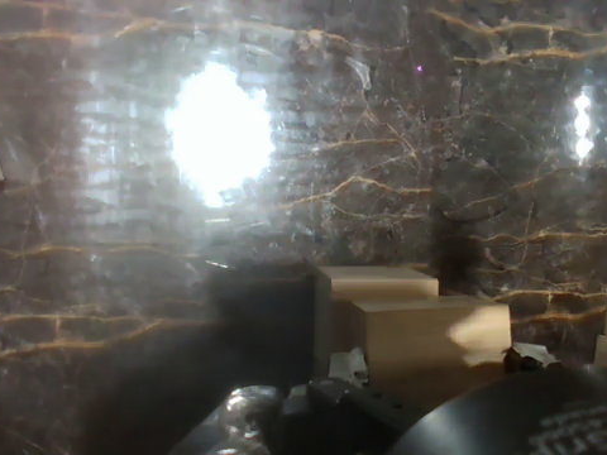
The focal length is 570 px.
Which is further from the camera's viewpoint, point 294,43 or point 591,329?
point 591,329

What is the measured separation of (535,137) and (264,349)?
0.183m

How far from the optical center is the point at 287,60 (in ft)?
0.938

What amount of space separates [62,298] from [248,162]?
10.9cm

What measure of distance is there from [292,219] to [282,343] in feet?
0.207

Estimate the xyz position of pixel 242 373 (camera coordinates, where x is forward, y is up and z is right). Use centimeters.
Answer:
(29.0, -7.3, -3.1)

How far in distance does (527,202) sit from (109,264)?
21.8 centimetres

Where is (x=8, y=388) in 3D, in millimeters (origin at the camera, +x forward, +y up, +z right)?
(277, -76, -138)

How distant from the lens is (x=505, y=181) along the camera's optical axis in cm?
30.3

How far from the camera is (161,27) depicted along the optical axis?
0.278m

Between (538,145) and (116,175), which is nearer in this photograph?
(116,175)

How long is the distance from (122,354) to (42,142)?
0.107 metres

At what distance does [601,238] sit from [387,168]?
128mm

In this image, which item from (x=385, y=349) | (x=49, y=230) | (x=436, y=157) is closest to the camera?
(x=385, y=349)

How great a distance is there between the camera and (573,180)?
308 millimetres

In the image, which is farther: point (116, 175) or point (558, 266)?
point (558, 266)

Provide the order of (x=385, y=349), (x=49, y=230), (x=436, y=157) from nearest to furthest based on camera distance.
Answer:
(x=385, y=349) < (x=49, y=230) < (x=436, y=157)

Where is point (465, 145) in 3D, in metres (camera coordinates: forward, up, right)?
(0.299, 0.043, 0.086)

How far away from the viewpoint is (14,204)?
27.4 cm

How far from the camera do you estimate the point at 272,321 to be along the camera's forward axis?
291mm

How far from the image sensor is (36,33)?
27.2cm

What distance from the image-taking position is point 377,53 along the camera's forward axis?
0.291 m

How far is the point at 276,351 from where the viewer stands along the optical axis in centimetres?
29.1
